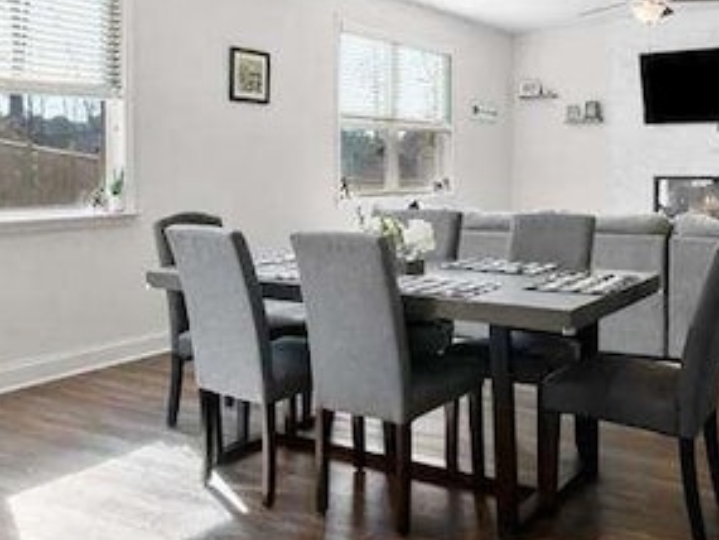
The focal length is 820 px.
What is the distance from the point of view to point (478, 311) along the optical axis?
2549mm

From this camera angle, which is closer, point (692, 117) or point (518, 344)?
point (518, 344)

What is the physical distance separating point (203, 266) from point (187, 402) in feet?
4.94

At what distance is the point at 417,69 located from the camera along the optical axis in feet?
24.9

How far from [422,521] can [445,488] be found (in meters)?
0.18

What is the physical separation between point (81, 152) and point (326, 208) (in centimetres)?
210

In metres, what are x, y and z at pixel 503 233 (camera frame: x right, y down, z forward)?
(0.87, -0.23, 4.91)

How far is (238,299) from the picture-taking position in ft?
9.45

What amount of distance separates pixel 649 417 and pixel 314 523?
1138 millimetres

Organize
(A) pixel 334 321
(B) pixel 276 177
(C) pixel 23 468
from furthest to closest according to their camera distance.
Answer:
1. (B) pixel 276 177
2. (C) pixel 23 468
3. (A) pixel 334 321

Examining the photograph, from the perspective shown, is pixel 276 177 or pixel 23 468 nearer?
pixel 23 468

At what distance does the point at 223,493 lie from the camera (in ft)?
10.1

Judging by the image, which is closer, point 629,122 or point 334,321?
point 334,321

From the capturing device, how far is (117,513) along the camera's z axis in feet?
9.70

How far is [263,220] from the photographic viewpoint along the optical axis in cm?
595

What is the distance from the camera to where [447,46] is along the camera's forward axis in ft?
25.9

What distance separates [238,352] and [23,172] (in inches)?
92.2

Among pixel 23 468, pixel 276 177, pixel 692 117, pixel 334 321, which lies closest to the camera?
pixel 334 321

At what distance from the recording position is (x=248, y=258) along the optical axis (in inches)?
111

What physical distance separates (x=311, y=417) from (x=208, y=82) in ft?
8.39

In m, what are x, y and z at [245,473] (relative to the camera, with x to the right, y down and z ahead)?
(-0.41, 0.75, 3.27)

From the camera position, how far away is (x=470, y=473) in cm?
301

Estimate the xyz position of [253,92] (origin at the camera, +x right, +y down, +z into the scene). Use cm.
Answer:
(-73, -125, 575)
